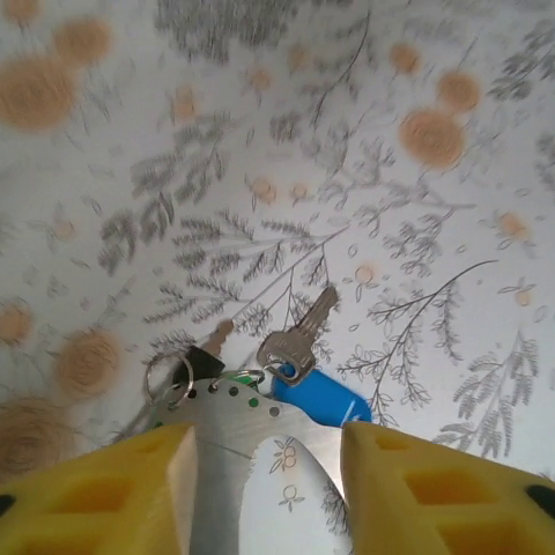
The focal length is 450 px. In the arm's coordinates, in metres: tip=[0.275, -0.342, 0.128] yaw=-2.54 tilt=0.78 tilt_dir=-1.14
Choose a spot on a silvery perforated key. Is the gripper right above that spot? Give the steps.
Silvery perforated key: pixel (288, 346)
Going straight down, the gripper lands at: (229, 434)
Gap right in the picture ~ 0.028 m
Gap up in the picture ~ 0.039 m
Picture right, in the arm's axes = (cos(yaw), sin(yaw)) = (cos(-2.54), sin(-2.54)) = (-0.824, -0.566)
Picture up, in the arm's axes = (-sin(yaw), cos(yaw)) = (0.566, -0.824)
Move = gap right * picture right + gap up * picture up = 0.028 * (-0.824, -0.566) + 0.039 * (0.566, -0.824) = (-0.001, -0.048) m
Goal = tip + move = (0.275, -0.342) + (-0.001, -0.048) = (0.274, -0.390) m
Distance to move = sqrt((-0.001)**2 + (-0.048)**2) = 0.048 m
Lined up (within 0.02 m)? 0.048 >= 0.02, so no
